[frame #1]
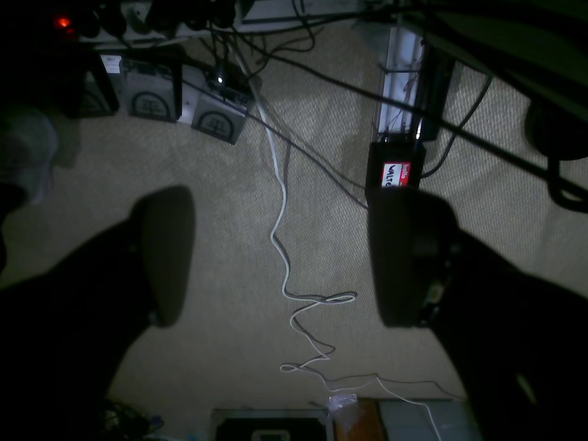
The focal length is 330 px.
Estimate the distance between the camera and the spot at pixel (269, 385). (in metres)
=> 1.31 meters
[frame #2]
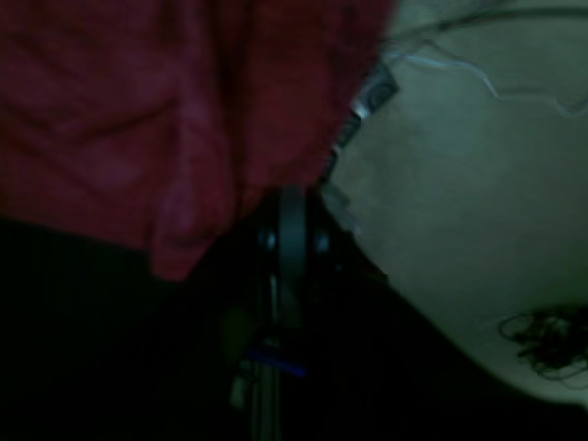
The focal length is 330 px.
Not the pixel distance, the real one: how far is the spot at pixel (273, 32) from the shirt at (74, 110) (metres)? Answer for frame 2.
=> 0.09 meters
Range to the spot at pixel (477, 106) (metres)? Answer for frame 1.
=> 0.69 meters
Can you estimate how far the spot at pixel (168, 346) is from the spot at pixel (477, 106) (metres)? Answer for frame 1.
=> 1.19 meters
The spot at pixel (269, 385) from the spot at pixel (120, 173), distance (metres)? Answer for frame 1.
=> 0.99 meters
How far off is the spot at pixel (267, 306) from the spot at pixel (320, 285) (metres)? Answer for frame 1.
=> 0.19 meters
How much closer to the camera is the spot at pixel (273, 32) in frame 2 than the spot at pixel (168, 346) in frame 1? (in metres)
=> 1.07 meters
